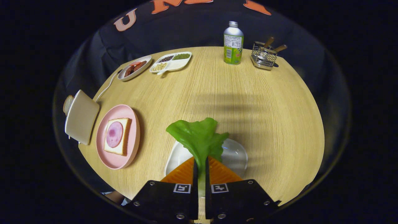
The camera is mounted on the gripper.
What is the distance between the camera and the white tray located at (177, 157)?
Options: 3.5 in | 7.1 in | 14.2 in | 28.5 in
7.1 in
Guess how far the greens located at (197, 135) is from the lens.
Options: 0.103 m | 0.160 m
0.160 m
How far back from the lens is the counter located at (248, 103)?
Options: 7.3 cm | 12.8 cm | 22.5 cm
22.5 cm
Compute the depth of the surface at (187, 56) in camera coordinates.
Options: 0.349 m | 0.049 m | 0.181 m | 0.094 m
0.349 m
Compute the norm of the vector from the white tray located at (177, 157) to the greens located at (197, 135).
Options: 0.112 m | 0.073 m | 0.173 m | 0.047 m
0.073 m
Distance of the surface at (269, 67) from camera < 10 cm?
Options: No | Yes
No
